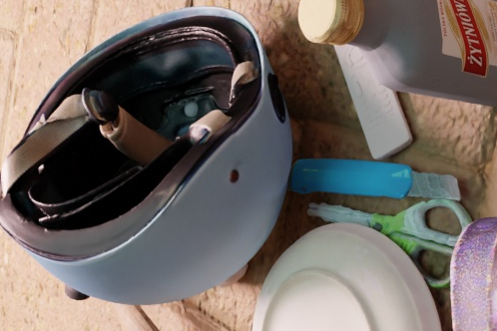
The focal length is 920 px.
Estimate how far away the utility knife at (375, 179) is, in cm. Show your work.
Edges: (290, 175), (457, 182)
True size across the line of sight ≈ 12.4 cm
Size in the image = √((457 − 290)² + (182 − 175)²) = 167 px
Distance = focal length × true size / size in the image = 920 × 12.4 / 167 = 68.3 cm
